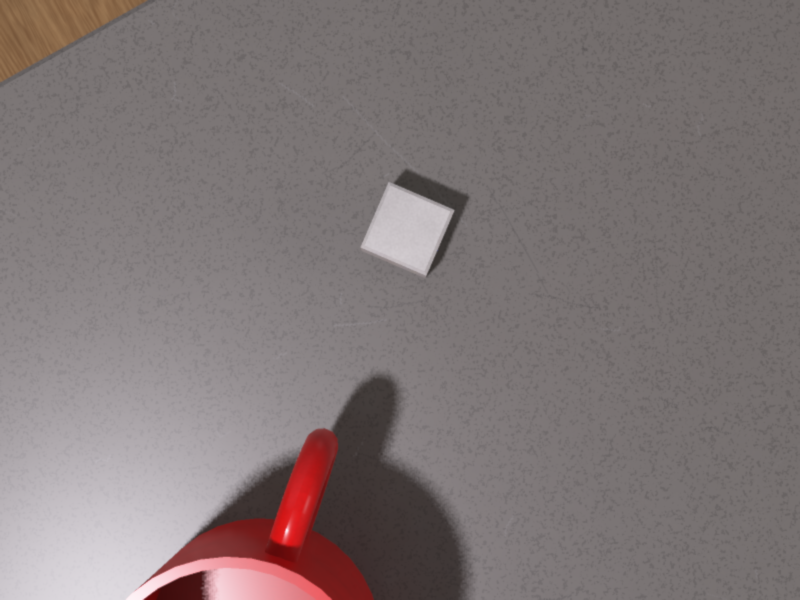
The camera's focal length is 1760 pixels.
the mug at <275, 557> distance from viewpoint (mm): 497
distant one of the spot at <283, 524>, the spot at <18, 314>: spot at <18, 314>
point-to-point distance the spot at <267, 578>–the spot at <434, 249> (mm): 124
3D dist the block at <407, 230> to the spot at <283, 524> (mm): 120
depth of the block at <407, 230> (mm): 573
